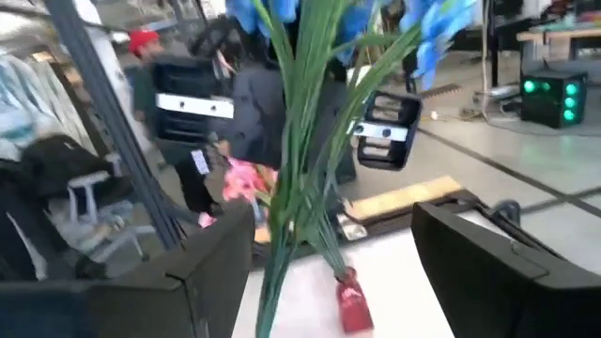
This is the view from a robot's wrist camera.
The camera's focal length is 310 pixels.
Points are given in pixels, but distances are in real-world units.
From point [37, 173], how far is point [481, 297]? 2.89 meters
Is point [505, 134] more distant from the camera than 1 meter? Yes
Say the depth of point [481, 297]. 0.07 meters
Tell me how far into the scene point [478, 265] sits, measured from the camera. 0.07 meters
